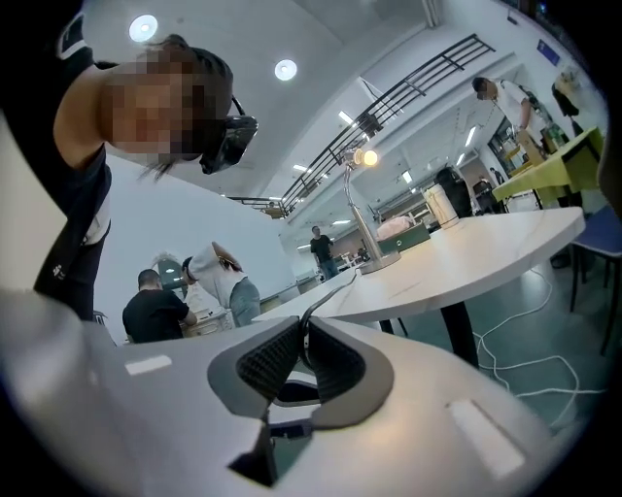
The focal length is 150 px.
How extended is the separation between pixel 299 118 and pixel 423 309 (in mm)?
5404

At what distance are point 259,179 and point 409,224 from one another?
6.618 metres

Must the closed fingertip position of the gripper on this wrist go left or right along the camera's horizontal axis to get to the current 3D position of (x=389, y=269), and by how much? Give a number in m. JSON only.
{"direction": "right", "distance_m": 0.228}

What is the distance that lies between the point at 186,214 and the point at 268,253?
1314mm

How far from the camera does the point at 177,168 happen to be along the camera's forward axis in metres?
3.928

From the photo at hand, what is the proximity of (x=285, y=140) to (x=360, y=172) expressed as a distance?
10.123ft

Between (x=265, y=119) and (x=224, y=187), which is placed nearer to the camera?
(x=265, y=119)

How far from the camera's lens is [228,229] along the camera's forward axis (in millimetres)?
1964

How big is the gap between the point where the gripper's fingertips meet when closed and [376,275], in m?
0.327

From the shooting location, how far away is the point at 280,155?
4937mm

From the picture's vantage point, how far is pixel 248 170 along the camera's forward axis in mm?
5671

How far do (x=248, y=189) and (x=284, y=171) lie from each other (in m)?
1.992

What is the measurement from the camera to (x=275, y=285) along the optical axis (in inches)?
81.83

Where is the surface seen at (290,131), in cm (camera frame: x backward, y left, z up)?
(-414.2, 54.8, 375.3)

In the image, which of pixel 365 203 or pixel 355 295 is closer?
pixel 355 295

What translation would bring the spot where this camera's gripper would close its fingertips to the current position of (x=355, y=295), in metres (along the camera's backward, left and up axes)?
(-0.162, -0.101, -0.045)

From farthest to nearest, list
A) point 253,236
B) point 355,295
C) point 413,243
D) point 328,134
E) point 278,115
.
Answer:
point 328,134 → point 278,115 → point 253,236 → point 413,243 → point 355,295

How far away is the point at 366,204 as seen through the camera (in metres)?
3.053

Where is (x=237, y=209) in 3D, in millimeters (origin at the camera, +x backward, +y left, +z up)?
(-2200, 1107, 574)

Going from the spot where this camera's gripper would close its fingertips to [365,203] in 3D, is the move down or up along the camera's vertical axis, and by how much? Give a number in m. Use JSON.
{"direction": "up", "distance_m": 0.977}

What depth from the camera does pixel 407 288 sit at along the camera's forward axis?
0.562 feet

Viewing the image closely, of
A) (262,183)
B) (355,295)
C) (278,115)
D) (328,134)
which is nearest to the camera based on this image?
(355,295)

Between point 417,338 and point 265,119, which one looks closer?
point 417,338

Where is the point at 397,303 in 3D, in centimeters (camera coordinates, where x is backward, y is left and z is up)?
(-14.5, -10.3, -6.6)

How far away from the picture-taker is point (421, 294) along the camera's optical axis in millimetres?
133

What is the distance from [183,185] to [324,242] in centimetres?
306.7

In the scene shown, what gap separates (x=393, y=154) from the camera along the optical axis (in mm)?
2715
